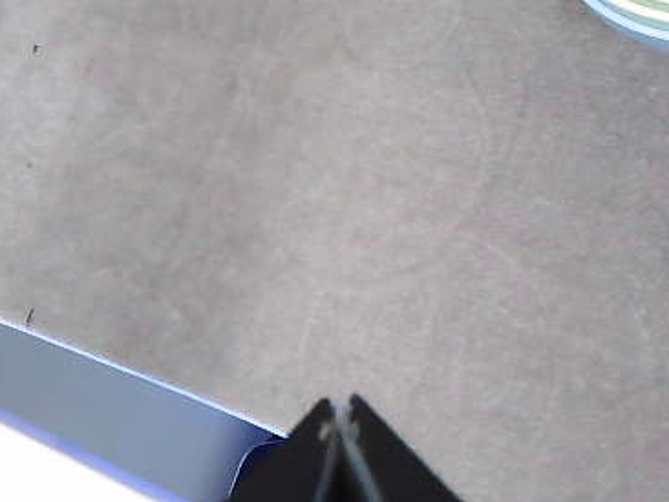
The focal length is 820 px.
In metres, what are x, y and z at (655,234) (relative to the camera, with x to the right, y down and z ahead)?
(0.130, -0.007, 0.333)

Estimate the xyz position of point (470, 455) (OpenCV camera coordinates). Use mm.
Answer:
(57, 86, 344)

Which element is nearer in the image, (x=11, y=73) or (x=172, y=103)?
(x=172, y=103)

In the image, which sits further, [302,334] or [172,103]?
[172,103]

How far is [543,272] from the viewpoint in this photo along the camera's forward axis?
0.35 m

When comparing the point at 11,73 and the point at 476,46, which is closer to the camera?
the point at 476,46

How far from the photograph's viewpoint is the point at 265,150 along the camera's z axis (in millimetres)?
411

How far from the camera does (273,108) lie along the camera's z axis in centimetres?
41.4

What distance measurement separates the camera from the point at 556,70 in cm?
36.3

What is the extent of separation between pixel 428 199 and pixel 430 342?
6.5 cm

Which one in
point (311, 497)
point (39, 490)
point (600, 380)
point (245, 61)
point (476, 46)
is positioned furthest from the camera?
point (39, 490)

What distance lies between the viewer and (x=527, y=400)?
1.115 feet

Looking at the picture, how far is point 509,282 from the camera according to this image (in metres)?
0.35

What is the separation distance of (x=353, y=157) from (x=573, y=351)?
0.14m

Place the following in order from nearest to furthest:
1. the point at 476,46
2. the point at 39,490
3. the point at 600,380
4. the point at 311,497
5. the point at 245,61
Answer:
the point at 311,497 → the point at 600,380 → the point at 476,46 → the point at 245,61 → the point at 39,490

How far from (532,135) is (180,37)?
0.20 metres

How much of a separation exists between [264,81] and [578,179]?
0.542ft

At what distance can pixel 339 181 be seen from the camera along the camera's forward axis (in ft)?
1.29

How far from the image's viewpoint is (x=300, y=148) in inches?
15.89

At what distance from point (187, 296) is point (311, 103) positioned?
115 mm

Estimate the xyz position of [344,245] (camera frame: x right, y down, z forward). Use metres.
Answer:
(0.005, -0.003, 0.385)

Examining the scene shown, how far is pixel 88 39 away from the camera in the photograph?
18.43 inches

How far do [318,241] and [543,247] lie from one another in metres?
0.10
